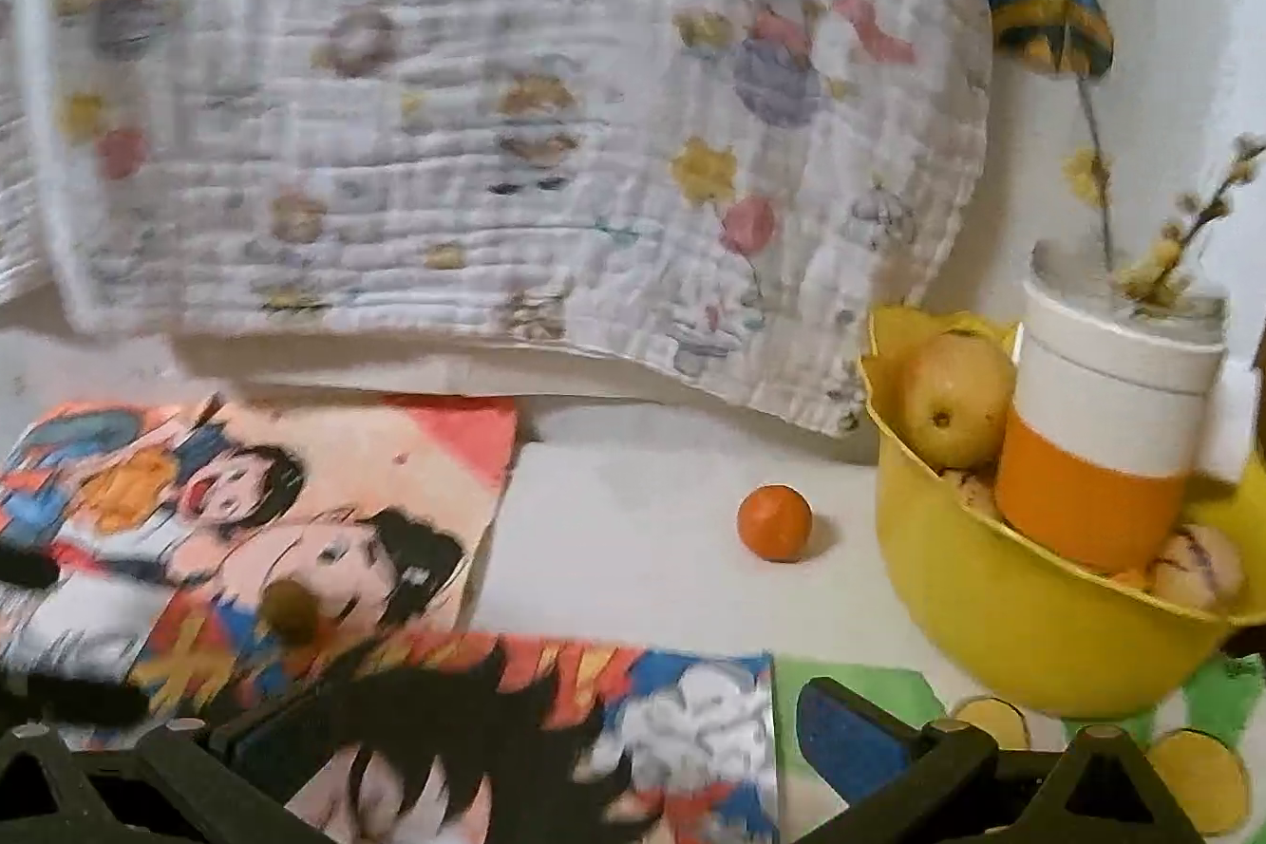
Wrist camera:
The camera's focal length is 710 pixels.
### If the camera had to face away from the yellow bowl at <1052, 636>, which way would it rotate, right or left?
left

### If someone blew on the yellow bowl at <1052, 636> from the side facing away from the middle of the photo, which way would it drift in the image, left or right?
left

